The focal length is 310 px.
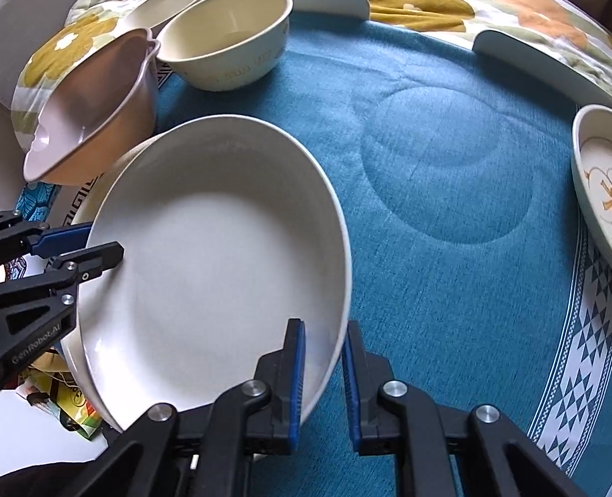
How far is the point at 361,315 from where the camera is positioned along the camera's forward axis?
0.554ft

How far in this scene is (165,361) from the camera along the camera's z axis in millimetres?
147

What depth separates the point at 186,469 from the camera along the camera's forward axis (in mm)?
62

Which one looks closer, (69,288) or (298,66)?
(69,288)

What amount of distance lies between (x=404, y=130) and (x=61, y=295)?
0.232m

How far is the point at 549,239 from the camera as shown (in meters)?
0.162

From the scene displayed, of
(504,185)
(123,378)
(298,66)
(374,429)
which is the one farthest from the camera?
(298,66)

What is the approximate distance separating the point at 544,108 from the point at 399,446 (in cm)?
29.0

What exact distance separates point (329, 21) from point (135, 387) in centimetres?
34.5

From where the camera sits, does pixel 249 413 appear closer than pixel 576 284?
Yes

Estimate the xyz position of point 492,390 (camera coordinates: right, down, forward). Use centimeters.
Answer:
(11.1, 8.5, 14.3)

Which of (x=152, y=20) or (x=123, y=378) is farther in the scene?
(x=152, y=20)

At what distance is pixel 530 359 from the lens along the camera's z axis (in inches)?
5.64

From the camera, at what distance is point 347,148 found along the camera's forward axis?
20.1cm

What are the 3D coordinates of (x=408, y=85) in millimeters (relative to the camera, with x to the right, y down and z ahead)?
(81, -132, 211)

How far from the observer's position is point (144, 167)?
15.8 cm

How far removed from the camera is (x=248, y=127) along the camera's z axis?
0.143 metres

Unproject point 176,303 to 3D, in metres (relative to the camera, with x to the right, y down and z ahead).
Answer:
(-0.072, 0.030, 0.155)

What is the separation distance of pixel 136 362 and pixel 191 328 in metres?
0.043

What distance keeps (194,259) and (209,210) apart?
28mm

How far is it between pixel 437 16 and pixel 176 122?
621mm

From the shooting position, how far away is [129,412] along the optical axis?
0.412ft

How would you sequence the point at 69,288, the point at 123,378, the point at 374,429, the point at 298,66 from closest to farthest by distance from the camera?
the point at 374,429 < the point at 69,288 < the point at 123,378 < the point at 298,66
